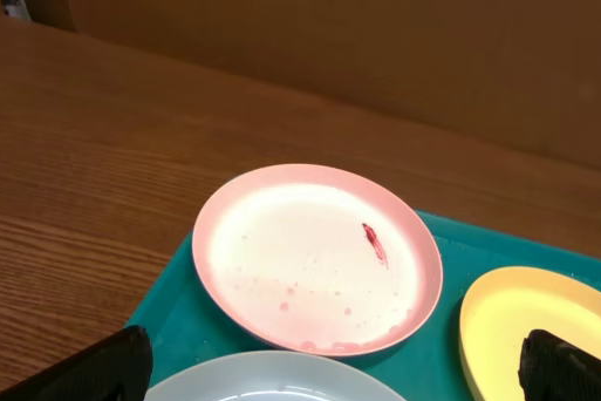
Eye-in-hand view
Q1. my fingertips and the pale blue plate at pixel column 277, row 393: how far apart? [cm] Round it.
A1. 13 cm

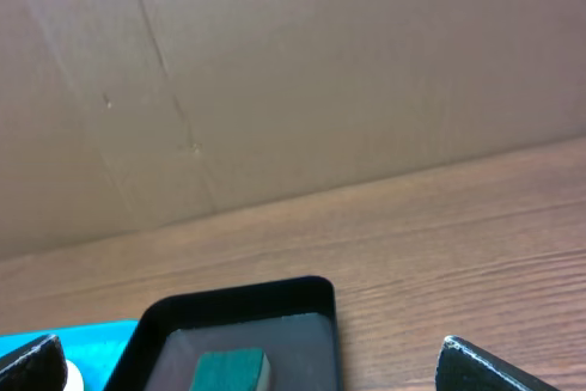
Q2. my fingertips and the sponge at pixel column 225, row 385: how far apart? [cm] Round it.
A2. 21 cm

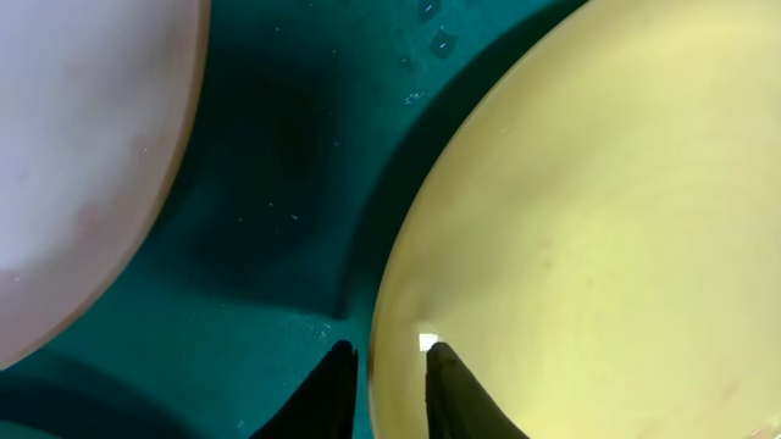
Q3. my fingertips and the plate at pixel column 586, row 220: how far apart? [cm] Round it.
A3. 6 cm

